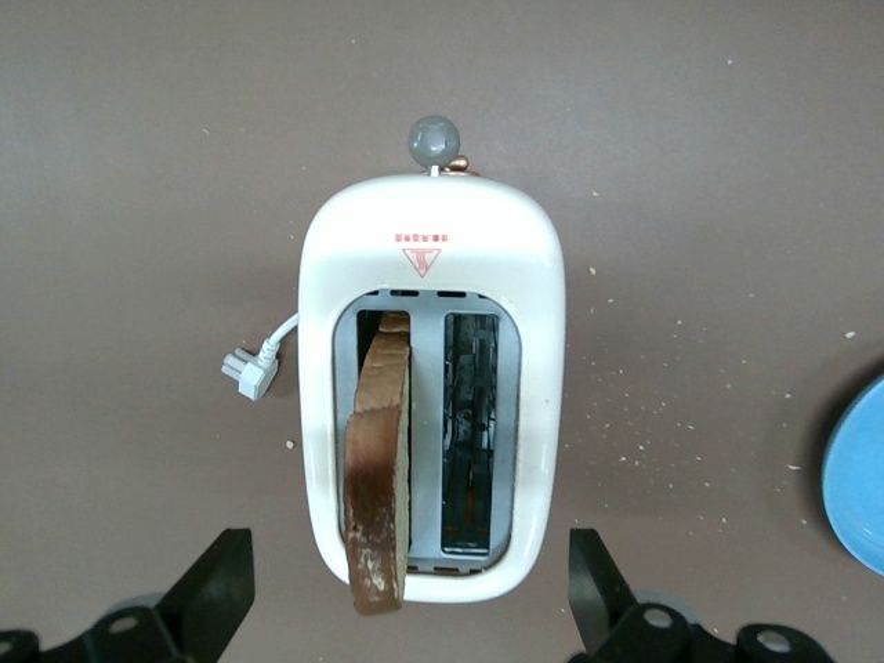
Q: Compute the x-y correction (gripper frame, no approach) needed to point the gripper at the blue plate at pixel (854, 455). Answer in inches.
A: Right by 12.6 in, then down by 1.9 in.
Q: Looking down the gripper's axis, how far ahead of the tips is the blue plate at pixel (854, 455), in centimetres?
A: Roughly 23.8 cm.
